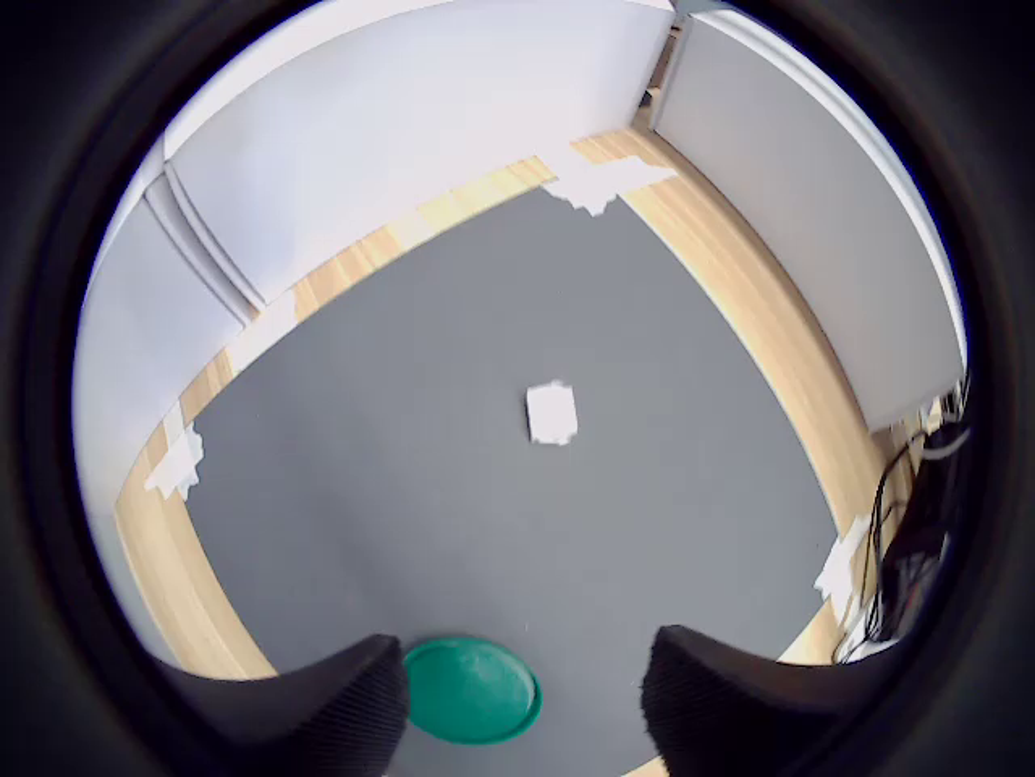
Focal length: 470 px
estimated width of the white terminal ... 0.025 meters
